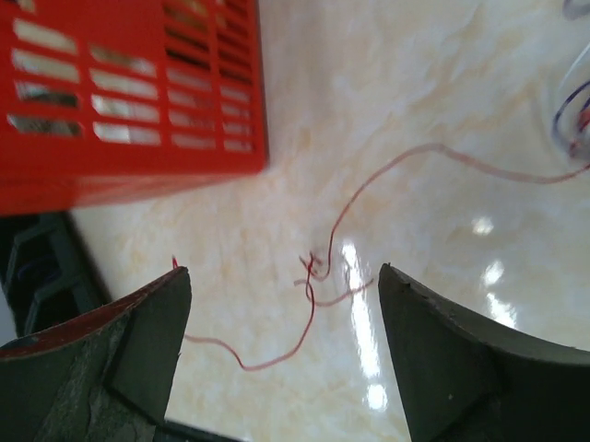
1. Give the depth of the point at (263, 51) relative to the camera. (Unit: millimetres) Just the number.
332
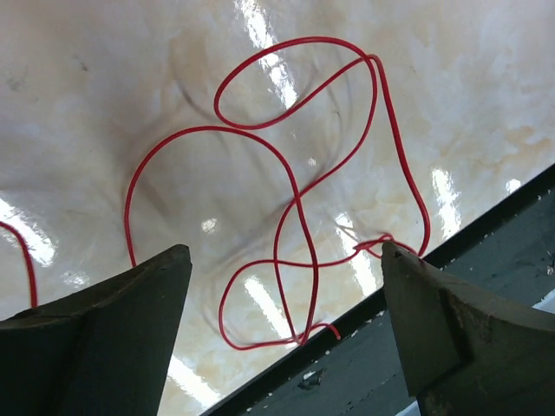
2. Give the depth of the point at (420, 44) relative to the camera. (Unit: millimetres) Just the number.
173
